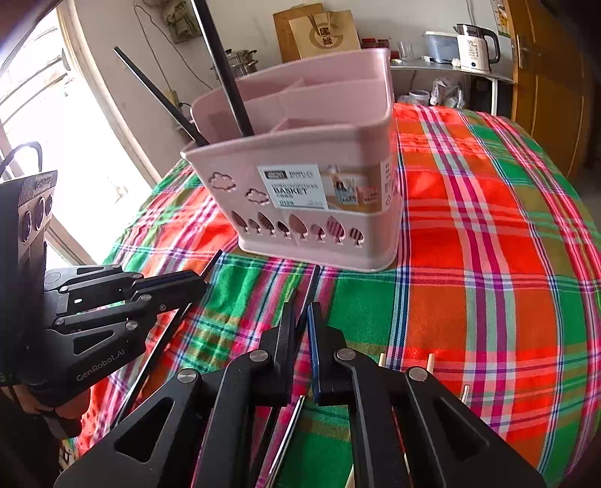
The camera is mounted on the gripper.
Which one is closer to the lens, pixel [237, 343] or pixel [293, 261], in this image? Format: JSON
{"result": "pixel [237, 343]"}
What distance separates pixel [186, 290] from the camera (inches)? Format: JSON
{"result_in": 5.7}
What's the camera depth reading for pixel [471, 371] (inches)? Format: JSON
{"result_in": 3.8}
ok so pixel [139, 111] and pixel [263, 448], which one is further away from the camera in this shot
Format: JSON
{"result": "pixel [139, 111]"}
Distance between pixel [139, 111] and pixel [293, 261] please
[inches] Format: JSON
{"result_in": 53.9}
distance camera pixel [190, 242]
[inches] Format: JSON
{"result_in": 9.8}
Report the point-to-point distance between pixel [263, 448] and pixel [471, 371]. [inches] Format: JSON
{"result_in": 5.4}
